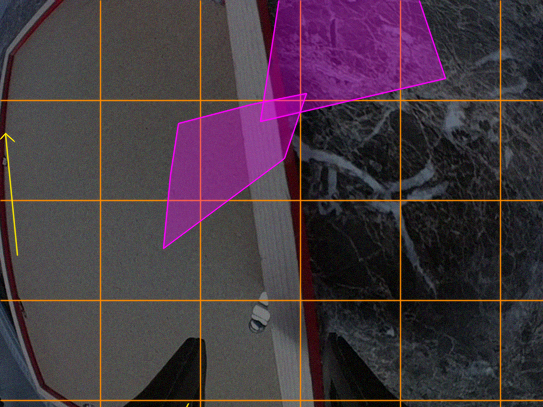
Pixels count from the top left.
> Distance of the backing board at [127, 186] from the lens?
15.3 centimetres.
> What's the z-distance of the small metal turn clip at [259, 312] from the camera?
12.7 centimetres.
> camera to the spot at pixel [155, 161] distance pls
14.5 centimetres.
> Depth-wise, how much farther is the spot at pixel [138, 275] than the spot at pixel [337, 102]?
3.0 centimetres.
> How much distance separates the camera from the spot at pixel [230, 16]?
12.2 centimetres.
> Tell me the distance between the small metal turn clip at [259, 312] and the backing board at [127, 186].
9.9 centimetres.
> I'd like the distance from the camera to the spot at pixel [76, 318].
18.2 centimetres.
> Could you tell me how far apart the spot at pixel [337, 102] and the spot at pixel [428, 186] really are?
5.4 centimetres.
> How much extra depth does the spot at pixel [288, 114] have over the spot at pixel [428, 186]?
2.1 centimetres.
